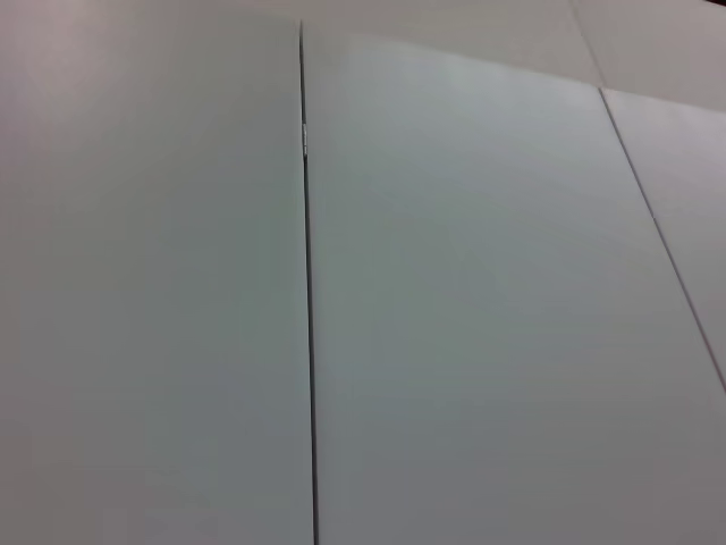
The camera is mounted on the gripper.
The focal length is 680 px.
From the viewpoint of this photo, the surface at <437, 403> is 0.544 m away.
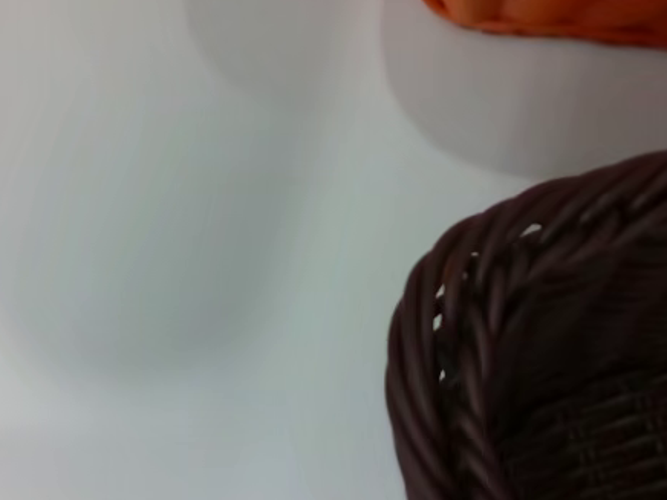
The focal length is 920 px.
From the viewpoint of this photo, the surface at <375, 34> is 0.276 m away.
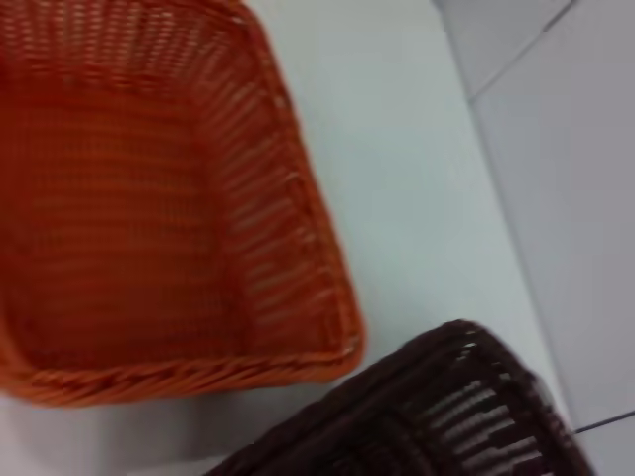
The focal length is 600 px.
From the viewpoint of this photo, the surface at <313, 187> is 0.388 m away.
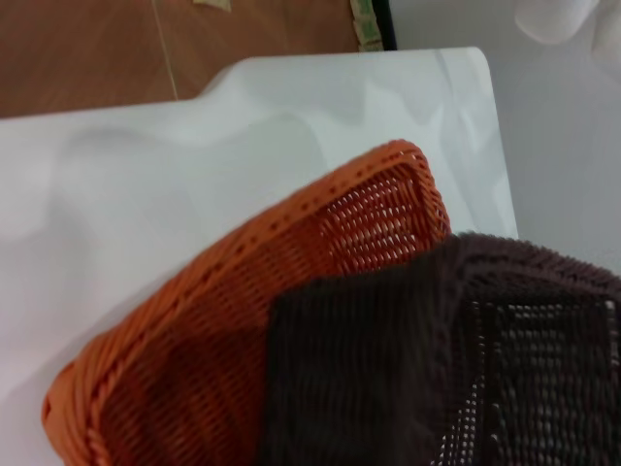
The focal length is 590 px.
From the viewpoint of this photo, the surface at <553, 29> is 0.546 m away.
